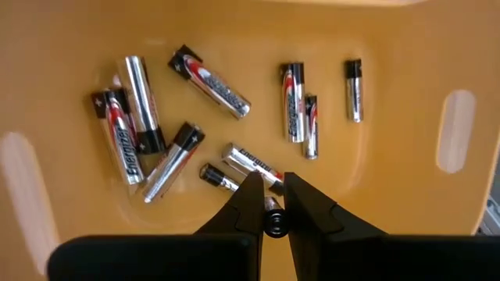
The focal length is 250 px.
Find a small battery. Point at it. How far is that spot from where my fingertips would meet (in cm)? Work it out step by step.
Where the fingertips would meet: at (275, 187), depth ≈ 11.0 cm
Small battery: at (190, 136), depth ≈ 14.4 cm
Forward = object depth - fingertip depth = 14.4 - 11.0 = 3.4 cm
Right of the fingertips ≈ -4.5 cm
Down from the fingertips ≈ -2.3 cm
Distance = sqrt(forward^2 + right^2 + down^2) = sqrt(3.4^2 + (-4.5)^2 + (-2.3)^2) = 6.1 cm
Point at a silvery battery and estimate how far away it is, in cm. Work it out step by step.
Pixel: (133, 73)
Edge pixels: (128, 56), (152, 153)
Size in pixels = sqrt((152 - 128)^2 + (153 - 56)^2) = 100 px
True size ≈ 5.1 cm
Depth = focal length * true size / size in pixels = 250 * 5.1 / 100 = 12.8 cm
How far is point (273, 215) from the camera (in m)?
0.088
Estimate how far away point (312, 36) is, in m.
0.165
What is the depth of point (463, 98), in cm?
16.1
